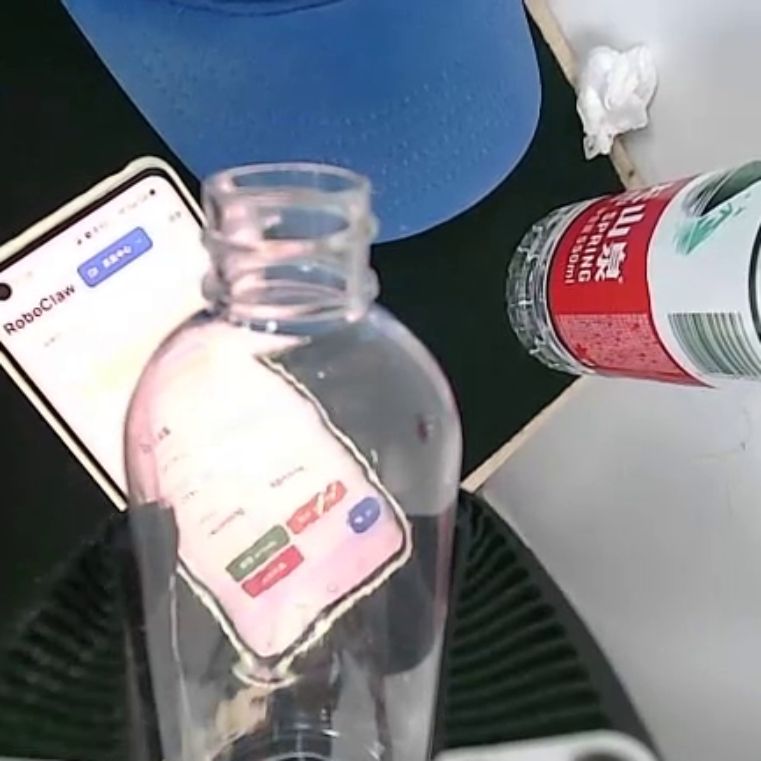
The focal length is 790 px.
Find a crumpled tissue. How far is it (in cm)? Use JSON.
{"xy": [617, 90], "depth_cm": 28.3}
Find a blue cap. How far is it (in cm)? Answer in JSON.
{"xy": [317, 90], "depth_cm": 24.3}
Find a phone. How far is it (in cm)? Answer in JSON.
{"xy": [88, 299], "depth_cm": 24.1}
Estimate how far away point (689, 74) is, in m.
0.278
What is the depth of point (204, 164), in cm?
24.5
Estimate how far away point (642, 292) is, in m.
0.220
